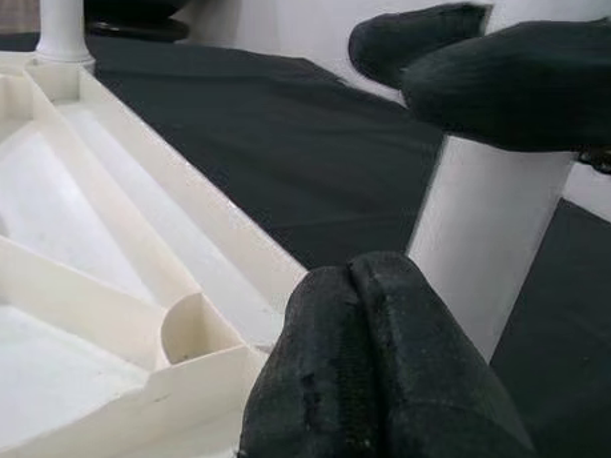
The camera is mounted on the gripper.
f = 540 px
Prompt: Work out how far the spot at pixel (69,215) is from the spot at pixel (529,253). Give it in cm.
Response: roughly 25.2 cm

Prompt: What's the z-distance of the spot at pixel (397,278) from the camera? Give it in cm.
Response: roughly 7.9 cm

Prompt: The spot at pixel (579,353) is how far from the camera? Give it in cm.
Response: roughly 31.2 cm

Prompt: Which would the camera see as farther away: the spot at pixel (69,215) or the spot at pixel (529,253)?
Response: the spot at pixel (69,215)

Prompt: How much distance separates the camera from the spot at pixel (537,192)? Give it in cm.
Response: roughly 14.6 cm

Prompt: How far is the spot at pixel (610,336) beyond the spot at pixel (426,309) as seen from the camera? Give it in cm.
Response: roughly 26.4 cm

